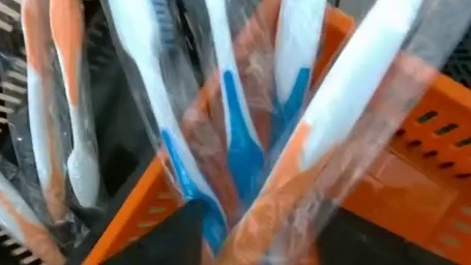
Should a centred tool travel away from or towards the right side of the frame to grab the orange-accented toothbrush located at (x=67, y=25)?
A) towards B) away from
B)
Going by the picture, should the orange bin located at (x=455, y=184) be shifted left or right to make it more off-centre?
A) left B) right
B)
